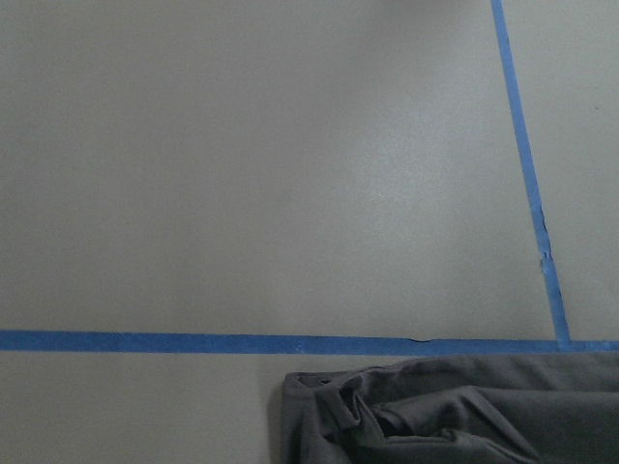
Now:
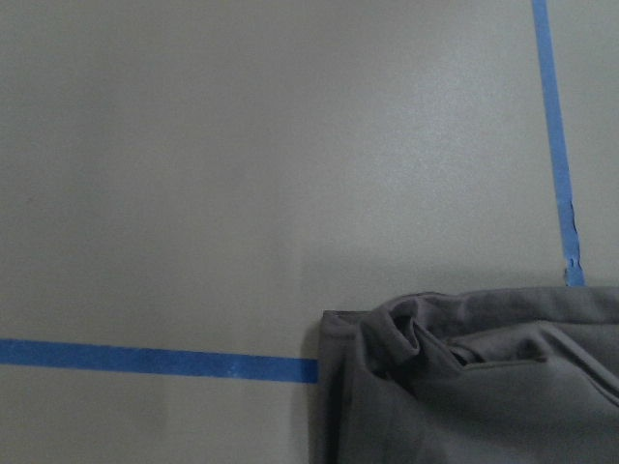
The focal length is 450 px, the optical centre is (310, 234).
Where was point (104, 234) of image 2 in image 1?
[182, 247]
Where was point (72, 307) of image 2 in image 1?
[161, 306]
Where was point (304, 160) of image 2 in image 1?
[332, 183]
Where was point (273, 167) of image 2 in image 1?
[309, 189]
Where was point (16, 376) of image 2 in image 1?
[123, 362]
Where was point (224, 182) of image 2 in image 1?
[272, 202]
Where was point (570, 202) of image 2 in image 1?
[540, 208]
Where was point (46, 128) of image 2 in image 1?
[127, 164]
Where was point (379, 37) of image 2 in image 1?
[383, 82]
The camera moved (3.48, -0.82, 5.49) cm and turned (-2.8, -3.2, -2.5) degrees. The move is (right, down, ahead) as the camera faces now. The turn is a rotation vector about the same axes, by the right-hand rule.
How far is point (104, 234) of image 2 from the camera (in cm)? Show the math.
Match in image 1: (182, 247)
Lens distortion: small
With the camera's turn undone = (182, 247) rotated by (2.8, 3.2, 2.5) degrees = (209, 220)
Shift in x = 209 - 104 = 105 px
Pixels from centre = 209 - 310 = -101 px
Depth = (focal length · move right - pixels from centre · move ahead) / shift = (450 · 3.48 - (-101) · 5.49) / 105 = (1566 - (-554.49)) / 105 = 2120.49 / 105 = 20.2 cm
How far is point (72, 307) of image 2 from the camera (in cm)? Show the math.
Match in image 1: (161, 306)
Lens distortion: small
With the camera's turn undone = (161, 306) rotated by (2.8, 3.2, 2.5) degrees = (187, 277)
Shift in x = 187 - 72 = 115 px
Pixels from centre = 187 - 310 = -123 px
Depth = (focal length · move right - pixels from centre · move ahead) / shift = (450 · 3.48 - (-123) · 5.49) / 115 = (1566 - (-675.27)) / 115 = 2241.27 / 115 = 19.5 cm
